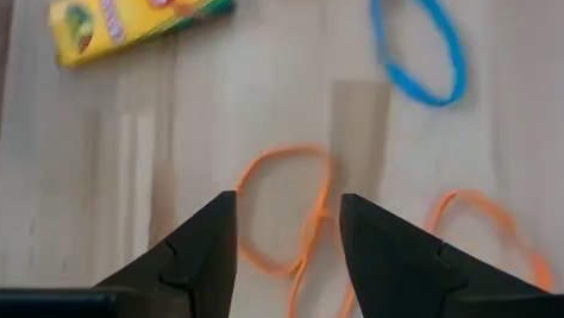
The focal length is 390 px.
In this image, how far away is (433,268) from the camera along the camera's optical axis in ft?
0.22

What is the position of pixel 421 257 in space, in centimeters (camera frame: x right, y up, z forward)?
(2.5, -1.7, 7.0)

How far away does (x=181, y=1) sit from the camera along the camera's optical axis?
0.20 meters

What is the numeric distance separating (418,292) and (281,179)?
137mm

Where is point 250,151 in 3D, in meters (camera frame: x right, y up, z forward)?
(-0.017, 0.004, 0.203)

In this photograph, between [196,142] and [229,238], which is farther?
[196,142]

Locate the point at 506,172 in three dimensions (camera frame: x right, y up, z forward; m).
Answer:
(0.113, -0.006, 0.204)

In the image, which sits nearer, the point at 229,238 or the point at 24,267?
the point at 229,238

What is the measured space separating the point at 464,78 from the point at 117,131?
18.5 centimetres

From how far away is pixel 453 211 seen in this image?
202 mm

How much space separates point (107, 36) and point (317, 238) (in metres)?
0.15

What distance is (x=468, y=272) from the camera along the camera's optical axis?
66mm

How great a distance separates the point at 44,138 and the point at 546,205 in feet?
0.87

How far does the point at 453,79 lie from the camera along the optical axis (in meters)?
0.21

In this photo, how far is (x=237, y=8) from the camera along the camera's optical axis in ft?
0.69

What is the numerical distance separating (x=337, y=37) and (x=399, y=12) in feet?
0.12

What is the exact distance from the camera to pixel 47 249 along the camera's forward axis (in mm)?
196

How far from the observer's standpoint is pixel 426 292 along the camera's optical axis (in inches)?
2.56

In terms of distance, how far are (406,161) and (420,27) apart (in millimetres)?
72

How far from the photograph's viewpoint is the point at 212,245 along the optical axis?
74 mm
